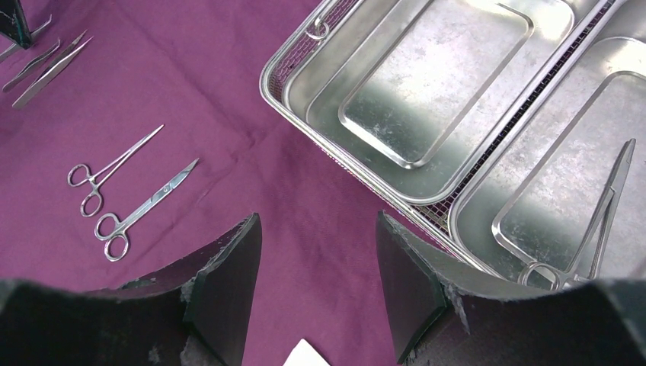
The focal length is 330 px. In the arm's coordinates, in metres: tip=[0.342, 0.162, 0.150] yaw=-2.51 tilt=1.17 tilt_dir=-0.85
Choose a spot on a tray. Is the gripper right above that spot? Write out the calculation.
Tray: pixel (523, 209)
Where the gripper would land: (351, 246)
Error right in the image: about 0.135 m
Error up in the image: about 0.025 m
Image right, in the arm's axes = (cos(yaw), sin(yaw)) = (cos(-2.51), sin(-2.51)) = (-0.807, -0.590)
Image up, in the arm's axes = (-sin(yaw), cos(yaw)) = (0.590, -0.807)
Move = error right * image right + error up * image up = 0.135 * (-0.807, -0.590) + 0.025 * (0.590, -0.807) = (-0.094, -0.100) m
Target = tip + move = (0.342, 0.162) + (-0.094, -0.100) = (0.248, 0.062) m
Length of the move = sqrt((-0.094)^2 + (-0.100)^2) = 0.137 m
Lined up (within 0.02 m)? 0.137 >= 0.02, so no
